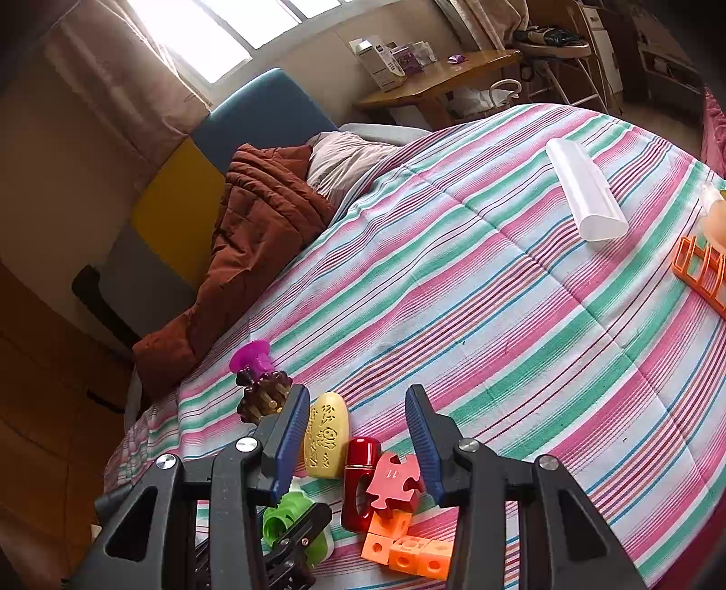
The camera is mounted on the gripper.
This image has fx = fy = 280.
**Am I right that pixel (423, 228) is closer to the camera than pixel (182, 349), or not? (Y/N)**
Y

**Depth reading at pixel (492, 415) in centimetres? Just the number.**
16

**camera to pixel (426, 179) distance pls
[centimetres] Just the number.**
34

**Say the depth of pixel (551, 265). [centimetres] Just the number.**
19

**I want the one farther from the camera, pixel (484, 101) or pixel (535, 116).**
pixel (484, 101)

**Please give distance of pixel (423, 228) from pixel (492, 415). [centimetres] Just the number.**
22

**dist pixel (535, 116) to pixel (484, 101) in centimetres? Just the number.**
48

